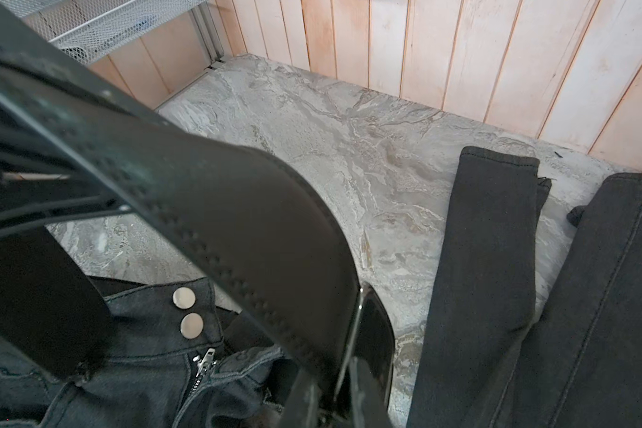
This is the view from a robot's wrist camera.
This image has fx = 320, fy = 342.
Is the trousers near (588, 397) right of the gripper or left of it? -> right
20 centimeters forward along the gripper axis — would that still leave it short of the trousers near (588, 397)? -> no
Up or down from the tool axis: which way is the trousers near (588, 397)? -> down
